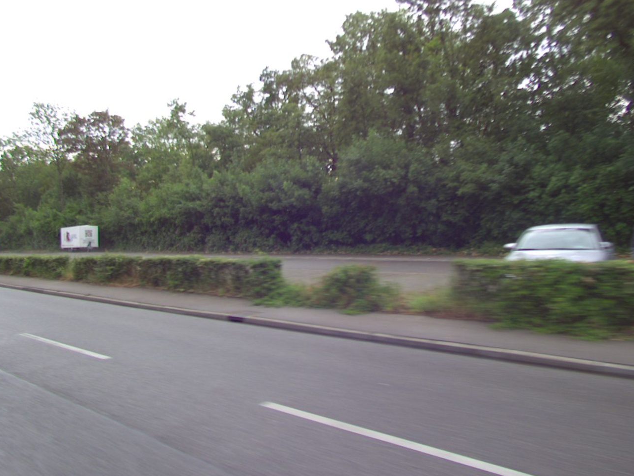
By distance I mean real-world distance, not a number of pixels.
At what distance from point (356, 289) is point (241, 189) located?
25.3 metres

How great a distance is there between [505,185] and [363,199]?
29.4 feet

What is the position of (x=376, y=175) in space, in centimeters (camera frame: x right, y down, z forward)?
(331, -340, 2780)

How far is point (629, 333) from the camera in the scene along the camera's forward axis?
6.71m

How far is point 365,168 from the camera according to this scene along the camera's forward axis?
29.3m

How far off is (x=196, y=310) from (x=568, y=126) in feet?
84.5

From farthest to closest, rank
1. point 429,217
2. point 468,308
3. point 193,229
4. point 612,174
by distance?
point 193,229, point 429,217, point 612,174, point 468,308

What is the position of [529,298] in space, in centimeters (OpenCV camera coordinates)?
(323, 89, 756)

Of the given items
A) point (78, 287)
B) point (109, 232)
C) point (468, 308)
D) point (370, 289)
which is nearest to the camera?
point (468, 308)

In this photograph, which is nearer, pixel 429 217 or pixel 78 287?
pixel 78 287

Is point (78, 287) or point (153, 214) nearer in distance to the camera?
point (78, 287)

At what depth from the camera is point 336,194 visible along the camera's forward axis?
29.9 m

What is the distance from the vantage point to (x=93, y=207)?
195 ft

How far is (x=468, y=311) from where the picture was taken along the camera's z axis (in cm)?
825

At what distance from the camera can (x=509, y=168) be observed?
2349 cm

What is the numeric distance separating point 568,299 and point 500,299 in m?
1.01

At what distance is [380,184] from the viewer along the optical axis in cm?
2676

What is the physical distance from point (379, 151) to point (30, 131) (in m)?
52.3

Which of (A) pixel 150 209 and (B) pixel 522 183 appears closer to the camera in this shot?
(B) pixel 522 183

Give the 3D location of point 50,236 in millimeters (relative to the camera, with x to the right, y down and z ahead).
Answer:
(-33070, -196, 60269)

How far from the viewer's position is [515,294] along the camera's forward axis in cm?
762

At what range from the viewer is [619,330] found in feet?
22.2

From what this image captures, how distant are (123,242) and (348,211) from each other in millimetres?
34364
